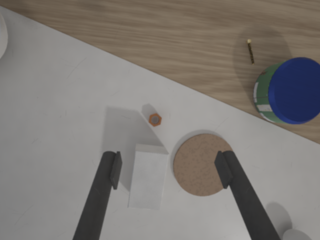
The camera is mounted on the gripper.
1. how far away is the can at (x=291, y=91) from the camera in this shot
19.4 cm
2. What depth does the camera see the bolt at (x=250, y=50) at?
21.5 cm
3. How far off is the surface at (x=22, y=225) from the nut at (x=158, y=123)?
22.7 cm
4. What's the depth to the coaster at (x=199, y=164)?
21.9 cm
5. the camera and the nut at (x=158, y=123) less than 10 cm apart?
No
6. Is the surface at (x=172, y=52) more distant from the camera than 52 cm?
No
